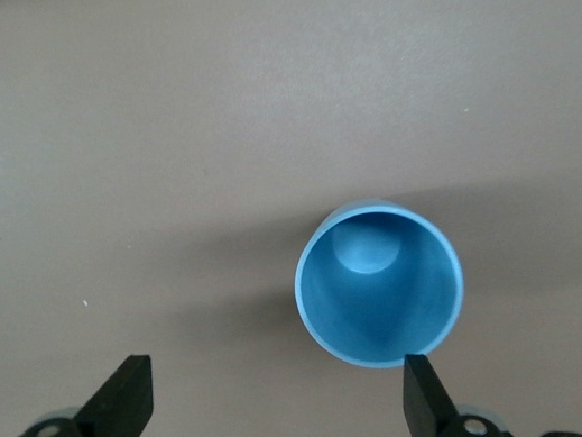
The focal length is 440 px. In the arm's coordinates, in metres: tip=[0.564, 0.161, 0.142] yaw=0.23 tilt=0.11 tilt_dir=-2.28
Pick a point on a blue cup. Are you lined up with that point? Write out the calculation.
Blue cup: at (378, 274)
Going straight down, the gripper lands at: (307, 267)
Offset right in the picture ≈ 0.046 m
Offset up in the picture ≈ -0.006 m
Picture right, in the arm's axes = (cos(yaw), sin(yaw)) = (cos(0.23), sin(0.23)) = (0.974, 0.228)
Picture up, in the arm's axes = (-sin(yaw), cos(yaw)) = (-0.228, 0.974)
Move = offset right × picture right + offset up × picture up = 0.046 × (0.974, 0.228) + (-0.006) × (-0.228, 0.974) = (0.046, 0.005) m
Target = tip + move = (0.564, 0.161) + (0.046, 0.005) = (0.610, 0.166) m
Length of the move = √(0.046² + 0.005²) = 0.046 m
Lined up (within 0.02 m)? 0.046 ≥ 0.02, so no
